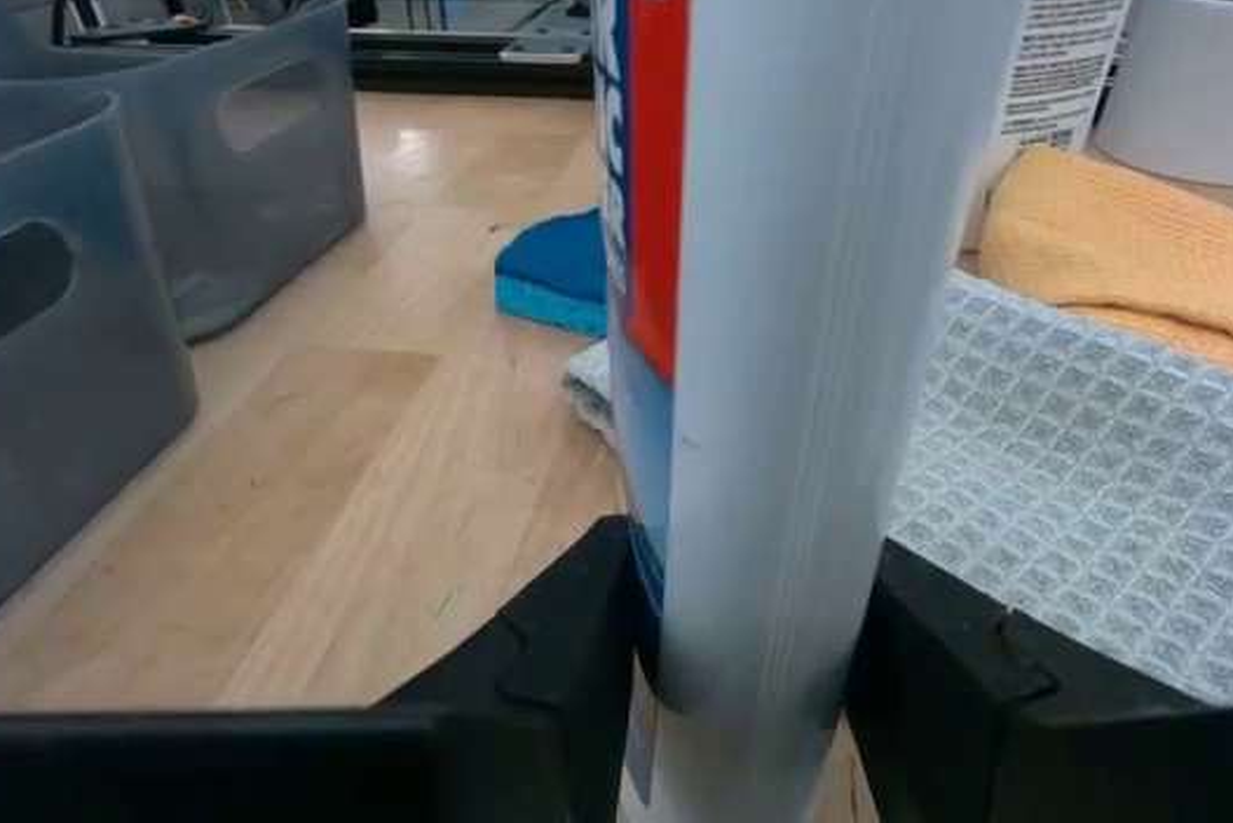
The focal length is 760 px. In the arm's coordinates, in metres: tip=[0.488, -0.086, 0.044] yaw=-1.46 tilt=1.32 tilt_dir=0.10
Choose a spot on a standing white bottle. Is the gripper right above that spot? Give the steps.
Standing white bottle: at (774, 331)
Going straight down, the gripper lands at: (698, 738)
Error right in the picture ≈ -0.002 m
Error up in the picture ≈ -0.028 m (measured parallel to the ground, though from here the point appears above the landing spot)
Picture right, in the arm's axes = (cos(yaw), sin(yaw)) = (cos(-1.46), sin(-1.46)) = (0.111, -0.994)
Picture up, in the arm's axes = (-sin(yaw), cos(yaw)) = (0.994, 0.111)
Move = error right * picture right + error up * picture up = -0.002 * (0.111, -0.994) + (-0.028) * (0.994, 0.111) = (-0.028, -0.001) m
New position = tip + move = (0.488, -0.086) + (-0.028, -0.001) = (0.460, -0.087) m
Distance to move = sqrt((-0.028)^2 + (-0.001)^2) = 0.028 m
Lined up (within 0.02 m)? 0.028 >= 0.02, so no
